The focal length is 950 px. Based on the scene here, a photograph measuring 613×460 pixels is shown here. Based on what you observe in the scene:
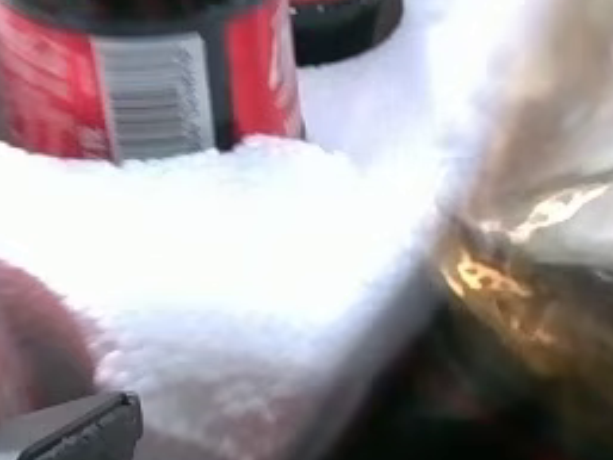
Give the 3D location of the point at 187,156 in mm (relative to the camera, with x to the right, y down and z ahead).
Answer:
(-19, -12, 158)

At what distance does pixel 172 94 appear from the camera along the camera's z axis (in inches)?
6.12

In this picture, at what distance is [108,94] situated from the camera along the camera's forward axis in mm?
155

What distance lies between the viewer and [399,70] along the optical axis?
0.223 meters

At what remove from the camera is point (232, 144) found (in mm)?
161

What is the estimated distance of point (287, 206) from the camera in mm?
149

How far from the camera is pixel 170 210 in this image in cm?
14.7

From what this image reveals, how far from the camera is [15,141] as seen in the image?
0.533ft

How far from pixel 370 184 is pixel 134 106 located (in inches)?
1.56

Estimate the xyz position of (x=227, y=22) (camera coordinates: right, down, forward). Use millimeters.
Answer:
(-12, -32, 155)

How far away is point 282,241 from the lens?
14.3cm

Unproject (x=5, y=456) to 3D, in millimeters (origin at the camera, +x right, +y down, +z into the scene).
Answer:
(-25, 19, 78)

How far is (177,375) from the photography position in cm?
12.1
